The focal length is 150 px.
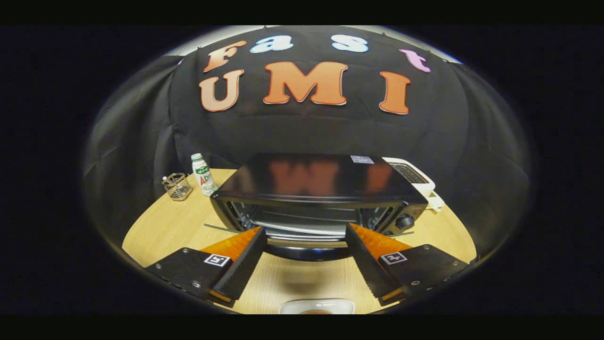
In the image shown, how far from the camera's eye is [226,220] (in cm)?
25.8

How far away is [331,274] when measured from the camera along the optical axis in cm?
25.9

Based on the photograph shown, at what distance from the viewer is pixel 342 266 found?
28.0cm

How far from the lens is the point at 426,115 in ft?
1.847

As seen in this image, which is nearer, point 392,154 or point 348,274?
point 348,274

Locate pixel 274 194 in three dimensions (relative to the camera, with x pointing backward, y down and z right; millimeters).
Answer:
(-225, 30, -45)

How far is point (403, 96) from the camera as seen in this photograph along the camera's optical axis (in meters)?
0.538

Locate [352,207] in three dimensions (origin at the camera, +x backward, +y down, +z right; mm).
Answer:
(-216, 52, 69)

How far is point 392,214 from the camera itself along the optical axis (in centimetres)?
21.9

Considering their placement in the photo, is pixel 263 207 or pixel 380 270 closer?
pixel 380 270

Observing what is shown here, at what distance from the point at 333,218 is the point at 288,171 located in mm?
164

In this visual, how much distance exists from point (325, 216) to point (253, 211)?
6.76 inches

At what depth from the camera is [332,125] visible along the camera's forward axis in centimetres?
68.9

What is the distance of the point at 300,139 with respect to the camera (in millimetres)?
745

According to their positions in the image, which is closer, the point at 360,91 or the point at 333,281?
the point at 333,281

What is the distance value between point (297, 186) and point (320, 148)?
0.550 metres

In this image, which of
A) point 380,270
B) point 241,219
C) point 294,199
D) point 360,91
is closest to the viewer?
point 380,270

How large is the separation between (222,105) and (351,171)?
2.554 ft

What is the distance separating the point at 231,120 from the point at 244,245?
2.648 ft

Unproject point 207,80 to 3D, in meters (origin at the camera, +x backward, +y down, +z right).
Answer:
(-0.561, -0.617, -0.548)

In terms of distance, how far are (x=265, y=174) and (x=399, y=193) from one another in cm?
24.5

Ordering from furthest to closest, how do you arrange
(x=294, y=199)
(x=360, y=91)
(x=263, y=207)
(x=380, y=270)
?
(x=360, y=91), (x=263, y=207), (x=294, y=199), (x=380, y=270)

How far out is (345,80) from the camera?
546mm
